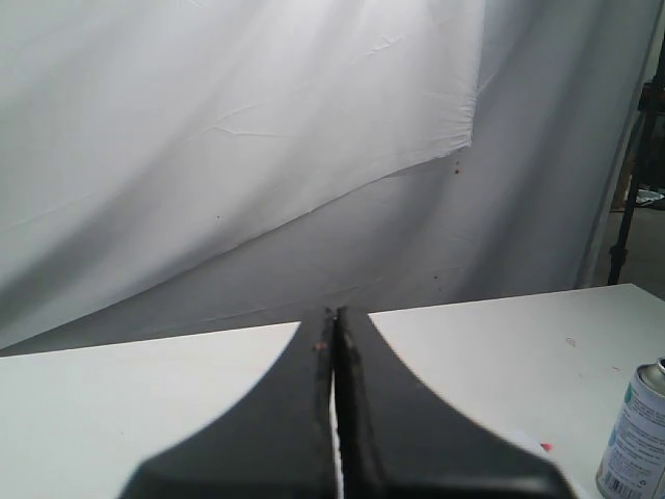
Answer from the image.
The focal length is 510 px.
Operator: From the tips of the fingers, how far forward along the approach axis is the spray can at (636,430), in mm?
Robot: 254 millimetres
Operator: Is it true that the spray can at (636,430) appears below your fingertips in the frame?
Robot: Yes
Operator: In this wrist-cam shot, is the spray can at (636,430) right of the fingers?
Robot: Yes
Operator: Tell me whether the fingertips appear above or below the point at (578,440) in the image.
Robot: Above
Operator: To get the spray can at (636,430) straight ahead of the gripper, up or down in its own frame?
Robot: Down
